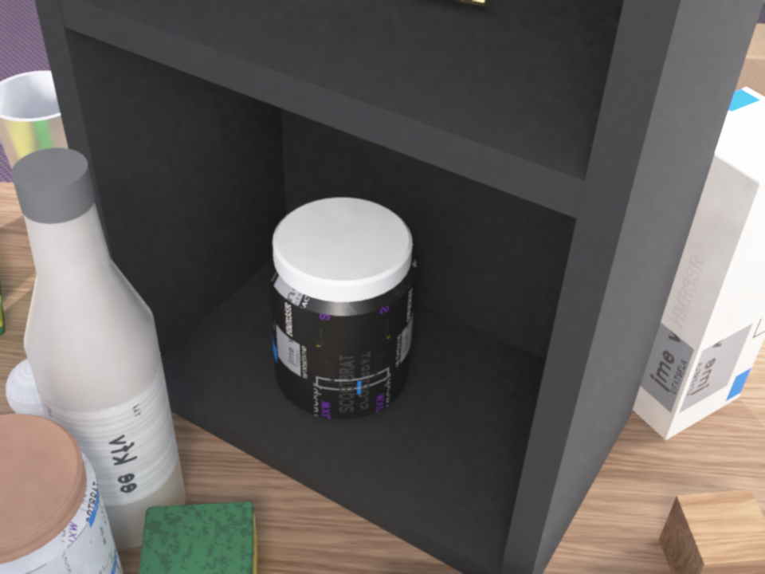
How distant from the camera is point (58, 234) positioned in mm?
387

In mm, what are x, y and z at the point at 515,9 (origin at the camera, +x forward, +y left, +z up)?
(419, -60, 124)

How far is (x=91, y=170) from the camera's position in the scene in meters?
0.481

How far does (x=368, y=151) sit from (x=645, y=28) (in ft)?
1.058

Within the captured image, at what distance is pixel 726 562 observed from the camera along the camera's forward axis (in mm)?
472

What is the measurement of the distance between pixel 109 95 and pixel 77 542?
0.216 m

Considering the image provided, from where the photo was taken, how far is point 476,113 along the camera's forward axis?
353 millimetres

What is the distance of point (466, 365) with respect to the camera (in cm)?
60.3

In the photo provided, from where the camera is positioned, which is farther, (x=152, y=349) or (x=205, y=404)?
(x=205, y=404)

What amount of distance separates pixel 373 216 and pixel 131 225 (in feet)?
0.444

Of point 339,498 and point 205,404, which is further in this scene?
point 205,404

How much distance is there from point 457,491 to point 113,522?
0.618 feet

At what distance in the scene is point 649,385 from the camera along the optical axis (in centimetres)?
57.6

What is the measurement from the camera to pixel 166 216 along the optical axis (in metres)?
0.547

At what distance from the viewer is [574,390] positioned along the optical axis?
1.253 ft

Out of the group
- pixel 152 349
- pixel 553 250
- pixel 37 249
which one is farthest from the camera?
pixel 553 250

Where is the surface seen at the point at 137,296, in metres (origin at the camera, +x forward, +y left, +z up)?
(0.440, 0.115, -0.005)
